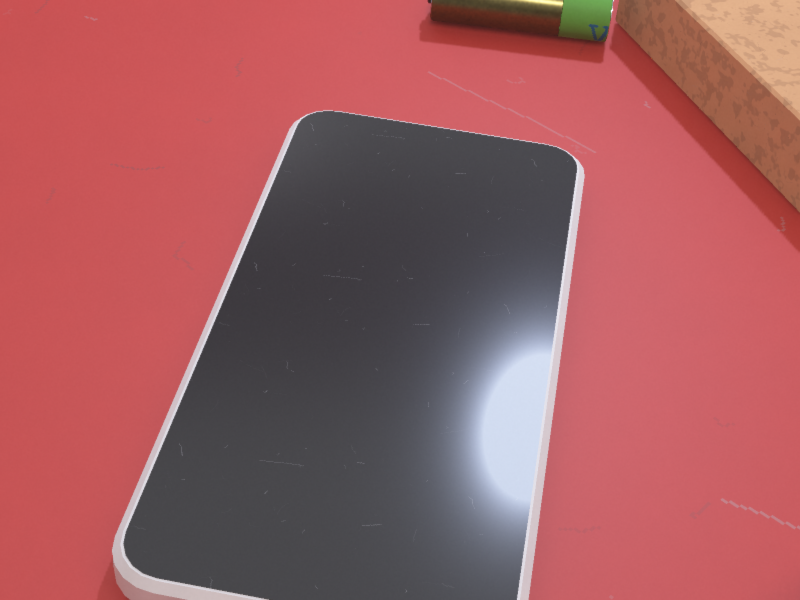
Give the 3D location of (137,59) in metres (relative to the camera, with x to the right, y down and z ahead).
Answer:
(-0.070, -0.064, 0.370)

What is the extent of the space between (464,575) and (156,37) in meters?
0.199

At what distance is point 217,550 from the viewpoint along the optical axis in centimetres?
23.9

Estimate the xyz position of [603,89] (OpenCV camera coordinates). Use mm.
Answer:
(55, -57, 375)

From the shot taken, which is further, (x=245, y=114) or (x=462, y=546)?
(x=245, y=114)

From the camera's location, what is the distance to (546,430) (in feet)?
0.877

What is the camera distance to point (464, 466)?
0.258m

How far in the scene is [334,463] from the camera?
0.841 feet

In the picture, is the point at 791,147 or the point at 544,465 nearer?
the point at 544,465

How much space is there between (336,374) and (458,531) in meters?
0.044

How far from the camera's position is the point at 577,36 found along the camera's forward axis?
390mm

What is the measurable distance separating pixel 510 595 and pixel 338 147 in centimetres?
13.3

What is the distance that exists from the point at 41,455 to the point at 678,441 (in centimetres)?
12.4

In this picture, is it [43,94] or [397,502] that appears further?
[43,94]

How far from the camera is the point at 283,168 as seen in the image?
0.324 m

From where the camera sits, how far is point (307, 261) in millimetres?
299

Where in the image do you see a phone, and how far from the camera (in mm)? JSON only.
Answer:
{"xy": [369, 378], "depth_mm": 274}

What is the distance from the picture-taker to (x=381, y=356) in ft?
0.914
